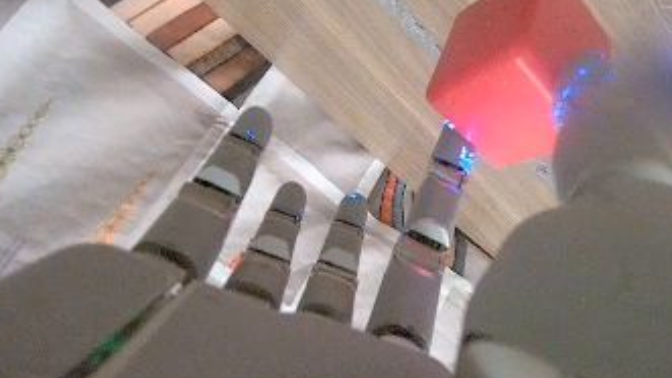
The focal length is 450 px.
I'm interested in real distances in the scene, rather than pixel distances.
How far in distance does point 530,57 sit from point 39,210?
0.496m

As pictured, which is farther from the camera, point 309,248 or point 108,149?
point 309,248

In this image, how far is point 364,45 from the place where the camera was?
0.392 metres

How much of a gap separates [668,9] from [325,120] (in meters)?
0.423

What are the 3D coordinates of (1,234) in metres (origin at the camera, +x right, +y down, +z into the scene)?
(-0.316, 0.041, 0.469)

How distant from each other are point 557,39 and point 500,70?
0.063 feet

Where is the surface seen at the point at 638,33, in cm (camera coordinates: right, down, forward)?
(15.6, -7.4, 22.1)

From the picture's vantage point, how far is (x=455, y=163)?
16.6 cm

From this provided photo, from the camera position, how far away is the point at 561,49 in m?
0.133

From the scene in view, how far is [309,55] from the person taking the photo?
47.6 centimetres

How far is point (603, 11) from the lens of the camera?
0.223 metres

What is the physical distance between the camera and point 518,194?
0.445m

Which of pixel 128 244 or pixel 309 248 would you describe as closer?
pixel 128 244

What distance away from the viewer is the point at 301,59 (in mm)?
495

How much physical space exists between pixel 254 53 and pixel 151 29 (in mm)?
110

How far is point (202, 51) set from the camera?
54.0 centimetres

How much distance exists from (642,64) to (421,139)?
0.256 meters

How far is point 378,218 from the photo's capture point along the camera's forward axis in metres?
0.613

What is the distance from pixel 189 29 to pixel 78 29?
0.349ft

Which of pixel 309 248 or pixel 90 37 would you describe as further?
pixel 309 248

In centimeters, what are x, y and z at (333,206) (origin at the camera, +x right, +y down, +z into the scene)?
(0.1, 2.1, 59.2)
